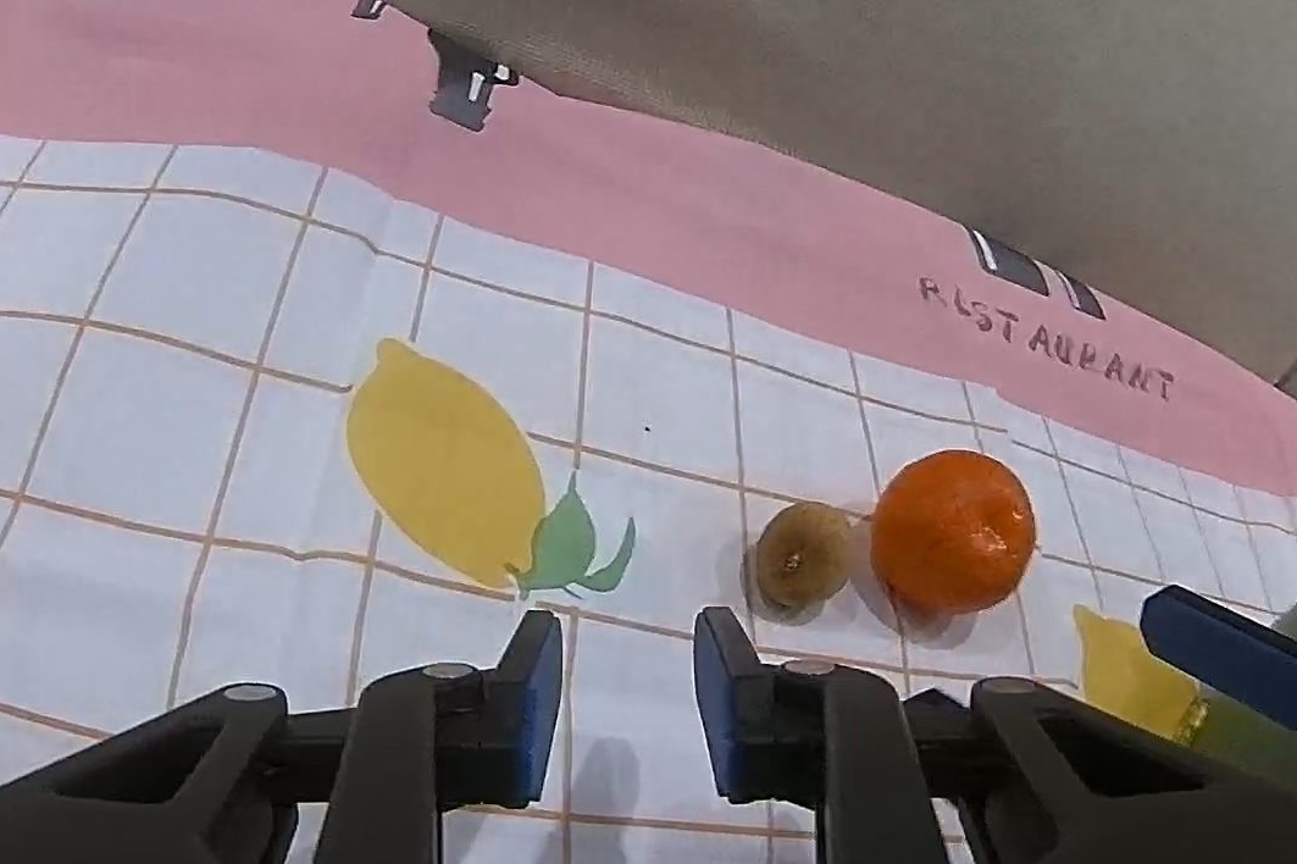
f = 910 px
(1) In the camera's frame, with x right, y up, z forward, what is the (x, y, z) position of the orange mandarin in centimeters?
Solution: (8.6, -3.1, 23.2)
(2) Identify the small brown kiwi and give its position relative to the camera as x, y, z in centimeters, using the axes x right, y up, z forward.
Solution: (4.2, -3.5, 22.6)
